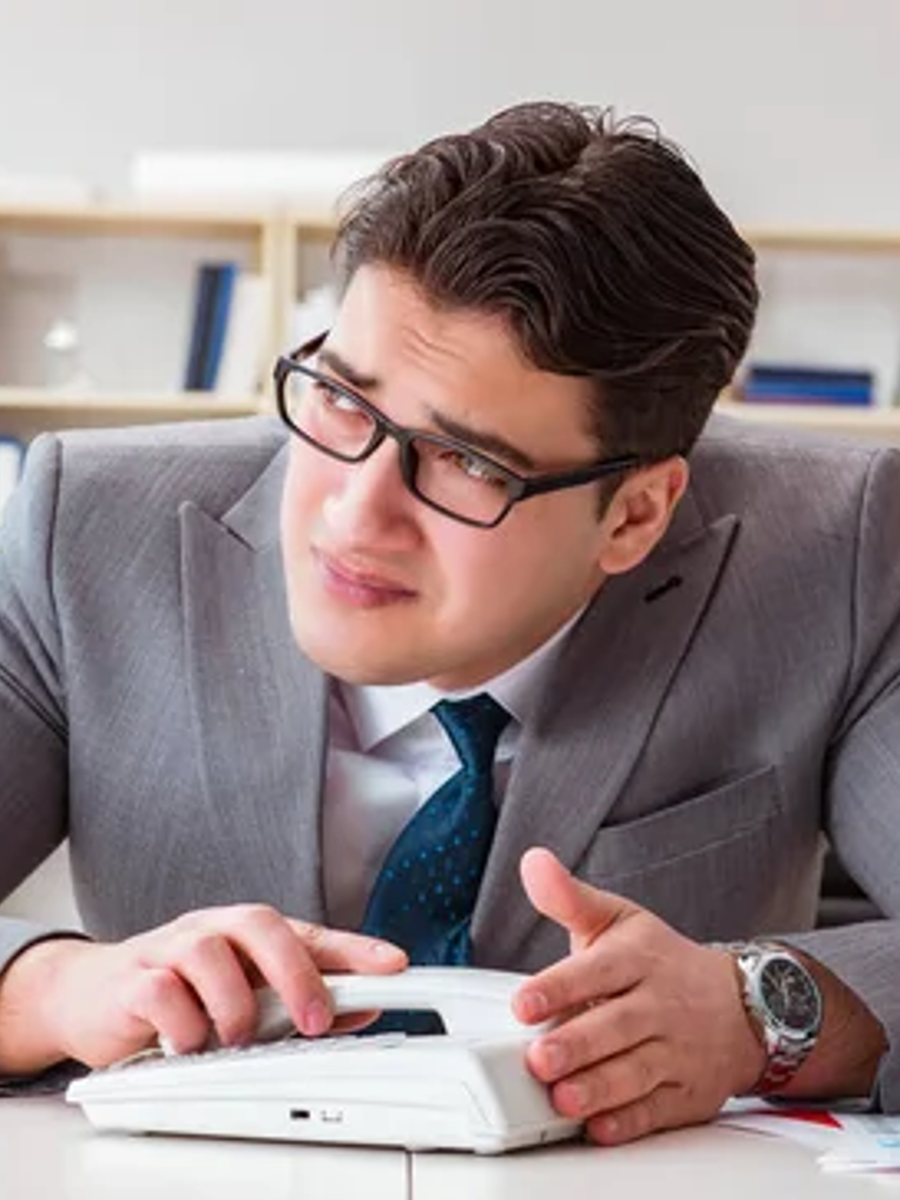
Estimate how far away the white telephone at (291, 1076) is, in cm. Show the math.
Opposite edges: (65, 1088), (547, 1088)
Real size across the view ≈ 23.9 cm
Apparent size = 547 - 65 = 482 px
Focal length ≈ 2590 px
Depth = focal length × real size / apparent size = 2590 × 23.9 / 482 = 128.4 cm
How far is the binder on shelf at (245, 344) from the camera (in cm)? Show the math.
Opposite edges: (260, 275), (233, 399)
Real size across the view ≈ 26.2 cm
Apparent size = √((260 - 233)² + (399 - 275)²) = 127 px
Depth = focal length × real size / apparent size = 2590 × 26.2 / 127 = 534.3 cm
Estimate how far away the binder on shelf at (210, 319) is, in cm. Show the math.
Opposite edges: (219, 262), (200, 391)
Real size across the view ≈ 27.2 cm
Apparent size = √((219 - 200)² + (391 - 262)²) = 130 px
Depth = focal length × real size / apparent size = 2590 × 27.2 / 130 = 541.9 cm
